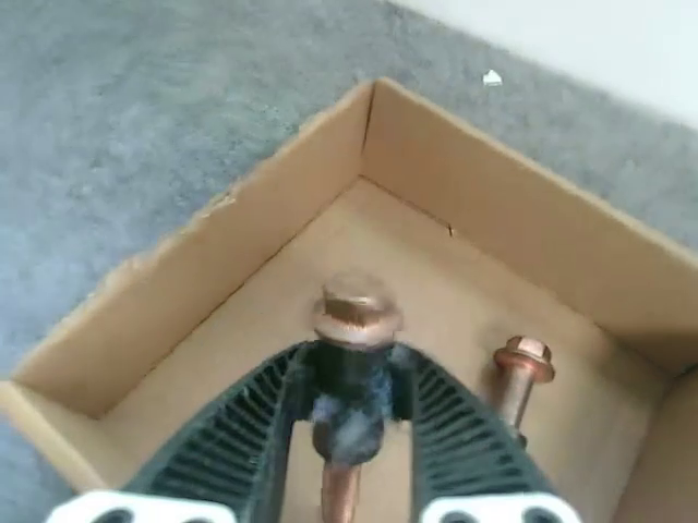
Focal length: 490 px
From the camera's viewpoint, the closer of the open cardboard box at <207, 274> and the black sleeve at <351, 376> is the black sleeve.
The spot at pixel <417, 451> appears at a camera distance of 89mm.
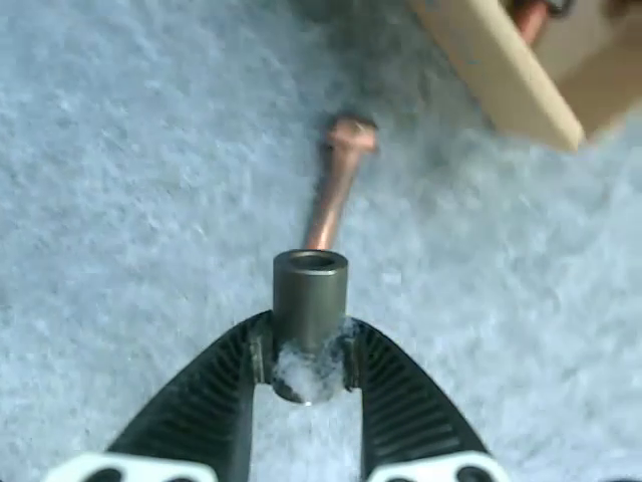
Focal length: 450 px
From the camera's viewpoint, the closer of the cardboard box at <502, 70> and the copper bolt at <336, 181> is the cardboard box.
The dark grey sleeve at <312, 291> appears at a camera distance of 105mm.
